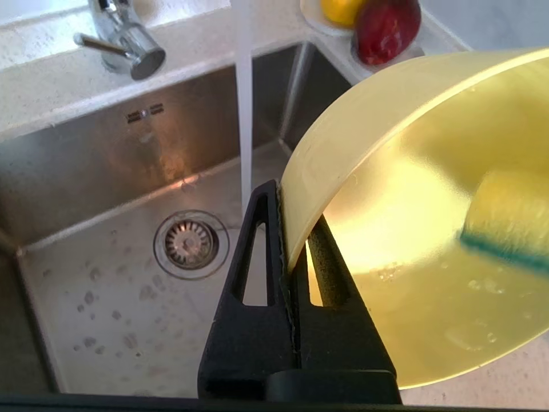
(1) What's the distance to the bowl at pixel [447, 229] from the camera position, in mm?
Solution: 206 millimetres
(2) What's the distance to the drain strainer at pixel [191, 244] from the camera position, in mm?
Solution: 594 millimetres
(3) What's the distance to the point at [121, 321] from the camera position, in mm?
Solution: 510 millimetres
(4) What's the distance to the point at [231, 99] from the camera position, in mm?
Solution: 547 millimetres
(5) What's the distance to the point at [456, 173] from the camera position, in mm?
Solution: 194 millimetres
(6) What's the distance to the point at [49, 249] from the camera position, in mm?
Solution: 542 millimetres
